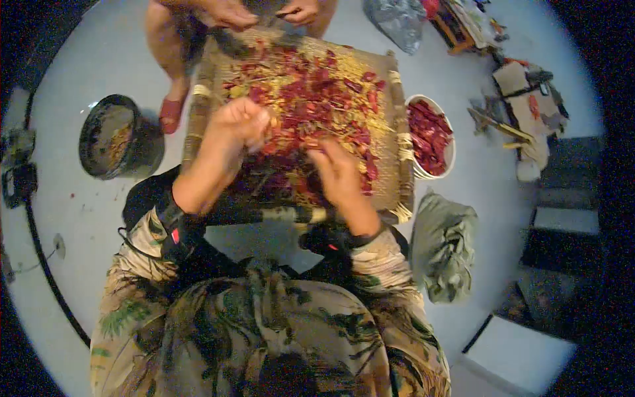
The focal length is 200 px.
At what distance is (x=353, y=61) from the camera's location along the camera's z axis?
1.802 feet

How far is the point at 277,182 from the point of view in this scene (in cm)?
43.9

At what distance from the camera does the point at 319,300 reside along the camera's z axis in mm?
242

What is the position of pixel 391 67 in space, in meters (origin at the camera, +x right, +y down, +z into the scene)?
(0.331, -0.486, 0.603)

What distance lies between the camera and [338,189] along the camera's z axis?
1.008 feet

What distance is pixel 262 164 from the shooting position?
42.6 centimetres

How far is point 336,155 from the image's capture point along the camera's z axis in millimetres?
306

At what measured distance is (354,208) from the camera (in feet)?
1.02

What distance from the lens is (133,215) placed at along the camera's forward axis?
22.1cm

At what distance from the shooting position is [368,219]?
319 millimetres
